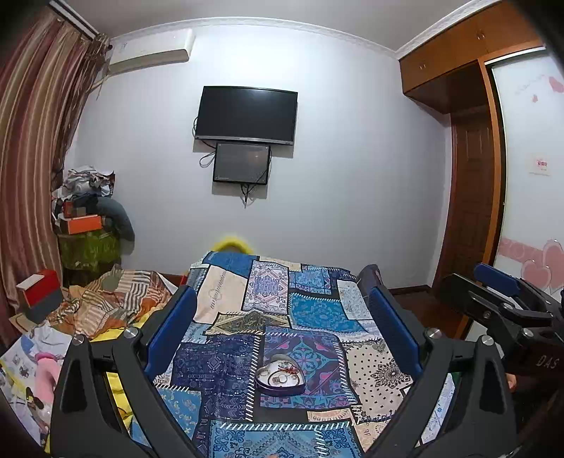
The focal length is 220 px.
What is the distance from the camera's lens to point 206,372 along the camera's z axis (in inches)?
14.34

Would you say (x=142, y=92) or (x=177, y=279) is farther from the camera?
(x=142, y=92)

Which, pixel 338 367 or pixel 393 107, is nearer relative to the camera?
pixel 338 367

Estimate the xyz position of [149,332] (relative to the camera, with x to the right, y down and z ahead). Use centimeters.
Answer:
(-6.1, 4.8, 7.7)

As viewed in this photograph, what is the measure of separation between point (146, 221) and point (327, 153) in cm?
157.2

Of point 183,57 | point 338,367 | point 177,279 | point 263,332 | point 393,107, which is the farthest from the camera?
point 393,107

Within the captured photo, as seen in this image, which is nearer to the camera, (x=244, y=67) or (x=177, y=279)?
(x=177, y=279)

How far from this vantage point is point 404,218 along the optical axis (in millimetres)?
1827

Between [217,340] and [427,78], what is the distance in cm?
221.7

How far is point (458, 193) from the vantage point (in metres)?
1.64

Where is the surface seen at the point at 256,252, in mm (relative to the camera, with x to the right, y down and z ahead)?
(-208, 197, 1699)

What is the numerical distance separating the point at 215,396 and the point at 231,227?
55.00 inches

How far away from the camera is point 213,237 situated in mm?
1631

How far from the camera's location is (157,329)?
0.264ft

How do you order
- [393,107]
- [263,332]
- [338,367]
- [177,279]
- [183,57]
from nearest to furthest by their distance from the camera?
1. [338,367]
2. [263,332]
3. [177,279]
4. [183,57]
5. [393,107]

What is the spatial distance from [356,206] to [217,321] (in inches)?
57.55

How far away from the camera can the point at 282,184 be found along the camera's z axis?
162.5 cm

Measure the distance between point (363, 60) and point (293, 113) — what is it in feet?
3.29

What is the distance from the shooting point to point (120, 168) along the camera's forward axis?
140.0 cm

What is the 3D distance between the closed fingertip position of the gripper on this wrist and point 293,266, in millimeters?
930

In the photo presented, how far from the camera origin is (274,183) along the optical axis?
1613mm

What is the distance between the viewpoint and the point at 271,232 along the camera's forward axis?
168.3 centimetres

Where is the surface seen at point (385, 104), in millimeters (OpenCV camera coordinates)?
(945, -1126, 1601)

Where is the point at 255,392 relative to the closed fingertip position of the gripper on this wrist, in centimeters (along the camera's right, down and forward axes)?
(-5.4, 28.8, 19.7)

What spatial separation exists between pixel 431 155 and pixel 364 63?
1.13 metres

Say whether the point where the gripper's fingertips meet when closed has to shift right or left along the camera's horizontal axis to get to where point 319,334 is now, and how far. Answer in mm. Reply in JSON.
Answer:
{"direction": "right", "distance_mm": 101}

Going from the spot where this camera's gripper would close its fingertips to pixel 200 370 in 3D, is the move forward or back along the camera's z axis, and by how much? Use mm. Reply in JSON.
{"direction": "forward", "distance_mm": 237}
